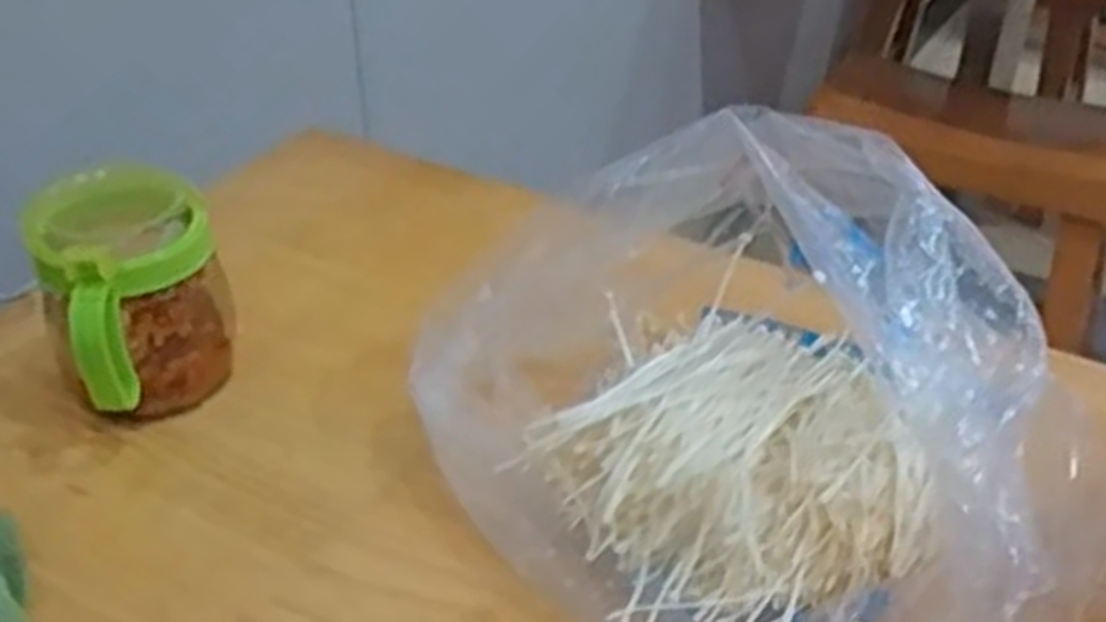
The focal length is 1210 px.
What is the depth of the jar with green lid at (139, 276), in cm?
57.4
